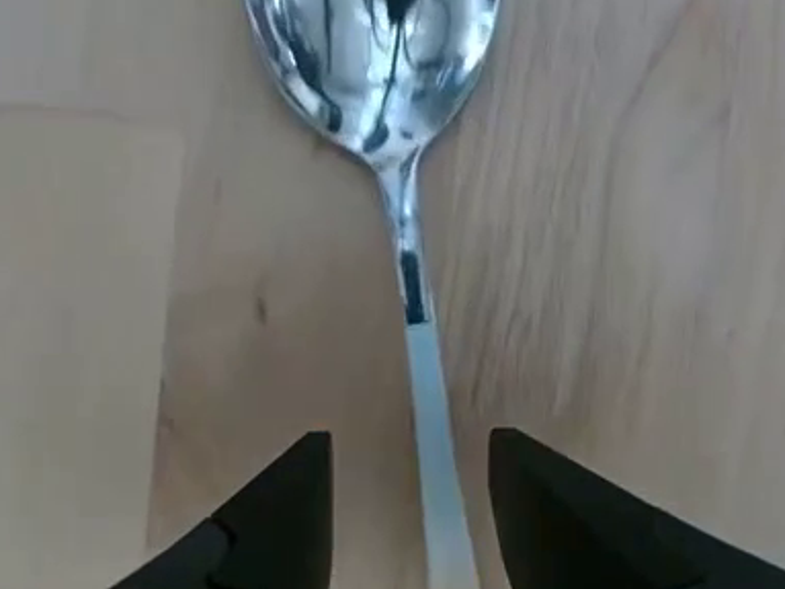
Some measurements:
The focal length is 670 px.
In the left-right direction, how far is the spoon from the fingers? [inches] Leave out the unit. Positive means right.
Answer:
-0.2
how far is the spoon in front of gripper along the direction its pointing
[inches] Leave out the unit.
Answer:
0.7
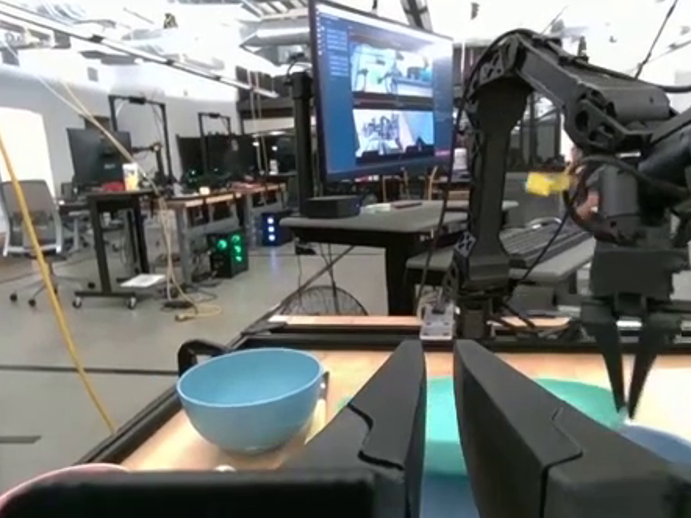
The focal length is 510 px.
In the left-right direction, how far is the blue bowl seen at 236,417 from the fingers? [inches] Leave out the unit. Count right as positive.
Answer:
-6.0
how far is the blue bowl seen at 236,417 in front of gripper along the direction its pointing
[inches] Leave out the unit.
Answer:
12.0
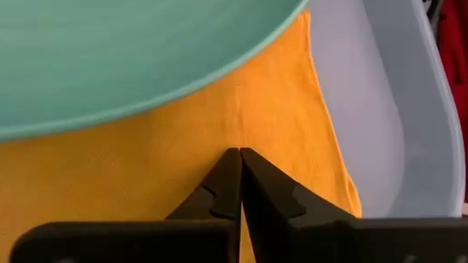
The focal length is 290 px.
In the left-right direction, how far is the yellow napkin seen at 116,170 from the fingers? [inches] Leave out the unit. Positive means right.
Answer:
-1.5
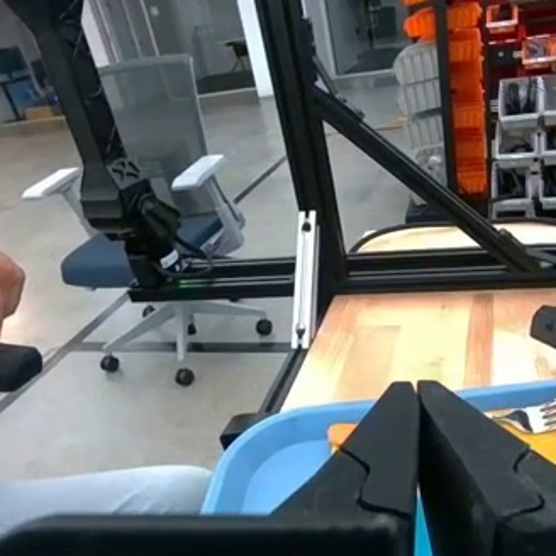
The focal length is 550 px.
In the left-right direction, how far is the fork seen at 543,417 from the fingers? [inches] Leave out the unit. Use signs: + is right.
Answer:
+5.0
